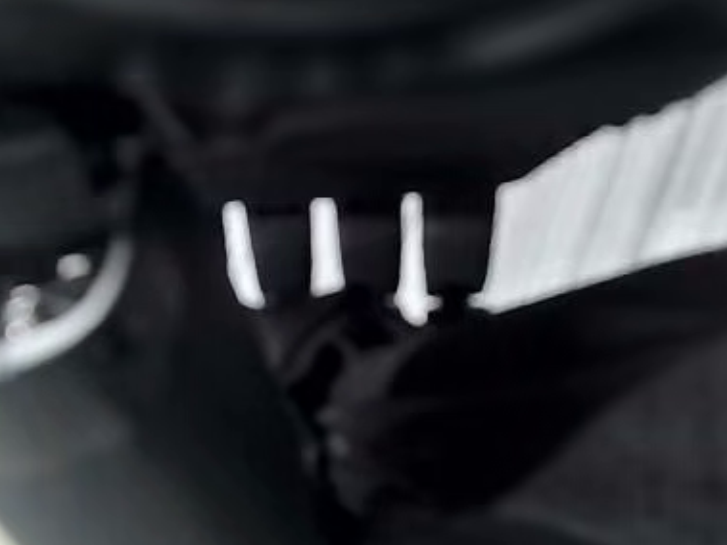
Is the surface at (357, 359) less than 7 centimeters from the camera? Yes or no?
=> no
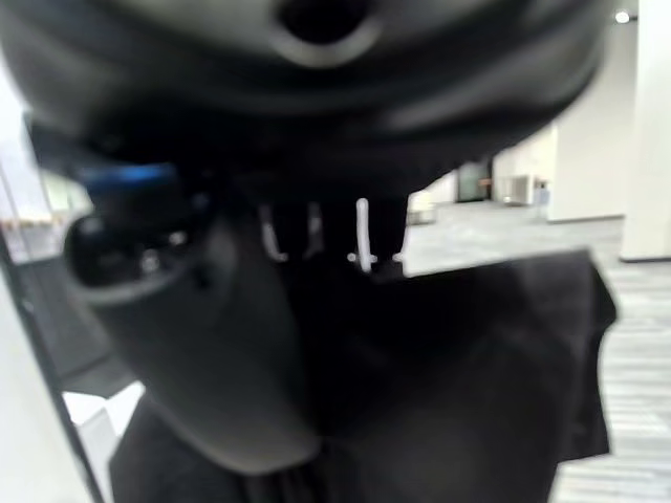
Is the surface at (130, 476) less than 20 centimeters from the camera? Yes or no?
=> yes
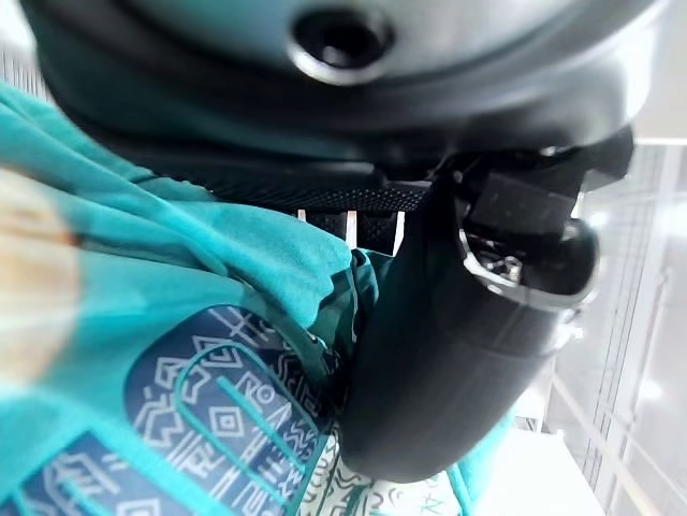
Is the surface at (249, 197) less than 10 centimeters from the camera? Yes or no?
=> yes
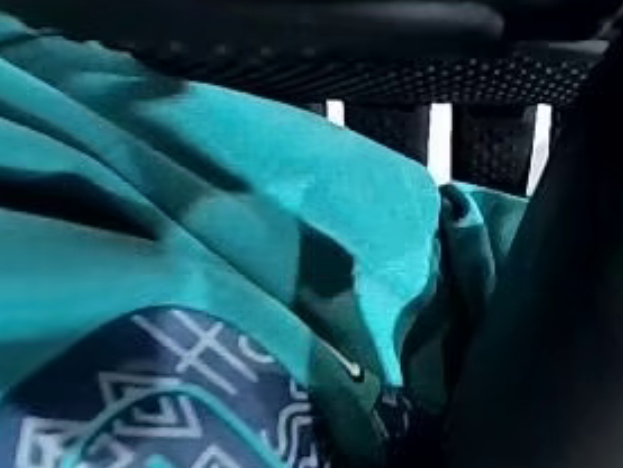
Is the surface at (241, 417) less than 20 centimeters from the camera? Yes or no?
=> yes
